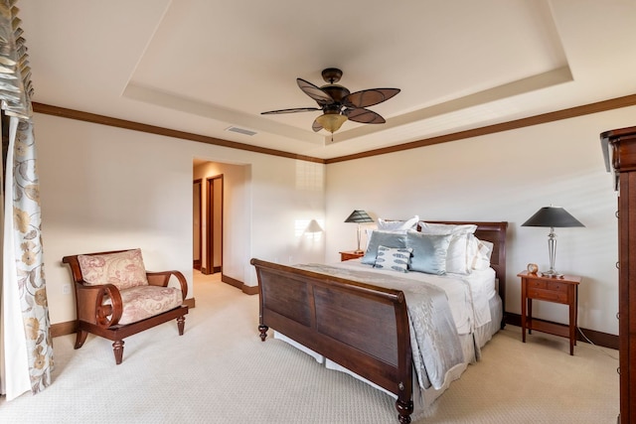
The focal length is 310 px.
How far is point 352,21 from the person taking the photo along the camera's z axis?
6.95 ft

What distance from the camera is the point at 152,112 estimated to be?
3586 mm

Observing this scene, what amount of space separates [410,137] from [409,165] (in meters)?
0.47

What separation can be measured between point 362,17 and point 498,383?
2.97 metres

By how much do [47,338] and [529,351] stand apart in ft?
14.3

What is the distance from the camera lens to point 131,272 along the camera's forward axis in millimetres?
3520

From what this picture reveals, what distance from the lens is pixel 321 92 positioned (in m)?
2.42

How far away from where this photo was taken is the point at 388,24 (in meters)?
2.16

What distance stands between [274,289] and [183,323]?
1.16m

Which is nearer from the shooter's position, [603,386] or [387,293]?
[387,293]

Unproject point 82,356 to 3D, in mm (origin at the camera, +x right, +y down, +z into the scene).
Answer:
(-2237, 1381, 2945)

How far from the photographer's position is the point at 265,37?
91.4 inches

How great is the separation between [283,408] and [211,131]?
3.56 metres

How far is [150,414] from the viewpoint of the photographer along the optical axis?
2.14 metres

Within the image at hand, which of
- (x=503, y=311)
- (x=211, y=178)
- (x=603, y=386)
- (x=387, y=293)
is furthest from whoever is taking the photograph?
(x=211, y=178)

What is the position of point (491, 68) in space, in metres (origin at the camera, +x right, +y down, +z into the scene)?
(1.57, -1.30, 2.80)

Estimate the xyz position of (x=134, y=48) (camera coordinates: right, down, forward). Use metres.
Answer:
(-1.32, -1.18, 2.23)

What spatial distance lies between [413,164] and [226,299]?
11.9 feet

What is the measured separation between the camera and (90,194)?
12.0ft

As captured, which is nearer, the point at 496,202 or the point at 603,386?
the point at 603,386

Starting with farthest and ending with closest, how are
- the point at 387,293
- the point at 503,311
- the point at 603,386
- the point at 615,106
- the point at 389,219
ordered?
the point at 389,219, the point at 503,311, the point at 615,106, the point at 603,386, the point at 387,293

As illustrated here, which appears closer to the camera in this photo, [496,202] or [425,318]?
[425,318]

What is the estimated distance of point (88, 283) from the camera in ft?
10.5
